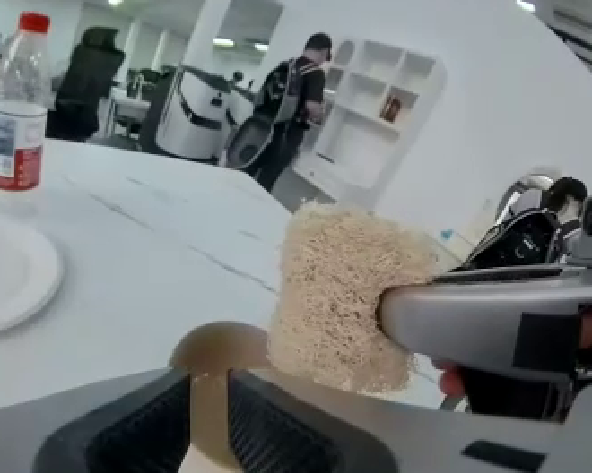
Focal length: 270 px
Checking the point at column 271, row 420 against the point at column 149, row 108, the farther from the camera turns out to be the point at column 149, row 108.
The point at column 372, row 128 is at a depth of 7.7 feet.
The offset in depth of the point at column 350, row 126 relative to the point at column 97, row 242 is 7.3 feet.
The point at column 70, row 128 is at a depth of 4.0 feet.
